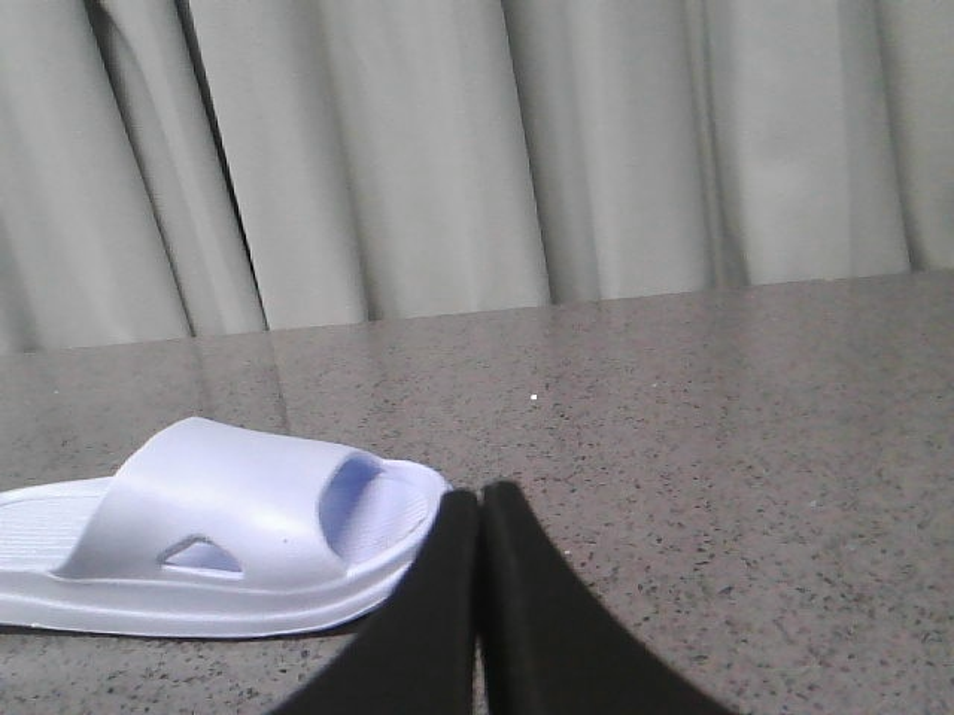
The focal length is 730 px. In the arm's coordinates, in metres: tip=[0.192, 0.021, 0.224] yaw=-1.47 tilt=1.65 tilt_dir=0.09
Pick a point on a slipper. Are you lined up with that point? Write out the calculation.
Slipper: at (227, 532)
Going straight down, the gripper lands: below the picture
Offset right in the picture ≈ -0.102 m
Offset up in the picture ≈ 0.133 m
Picture right, in the arm's axes = (cos(yaw), sin(yaw)) = (cos(-1.47), sin(-1.47)) = (0.101, -0.995)
Picture up, in the arm's axes = (-sin(yaw), cos(yaw)) = (0.995, 0.101)
Move = offset right × picture right + offset up × picture up = -0.102 × (0.101, -0.995) + 0.133 × (0.995, 0.101) = (0.122, 0.115) m
New position = tip + move = (0.192, 0.021) + (0.122, 0.115) = (0.314, 0.136) m
Length of the move = √(0.122² + 0.115²) = 0.168 m
Lined up (within 0.02 m)? 0.168 ≥ 0.02, so no
